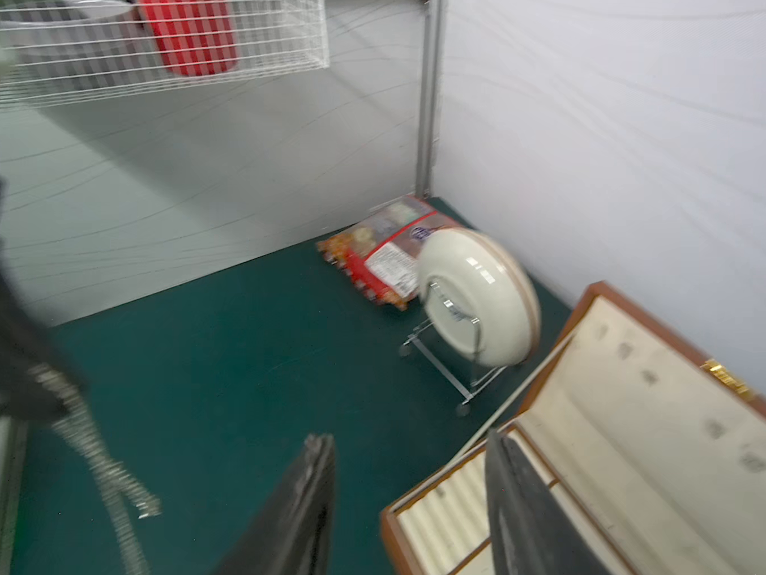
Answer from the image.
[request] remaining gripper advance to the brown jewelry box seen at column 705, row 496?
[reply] 13.8 centimetres
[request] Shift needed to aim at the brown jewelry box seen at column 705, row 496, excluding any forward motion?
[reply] right: 25.4 centimetres and down: 23.4 centimetres
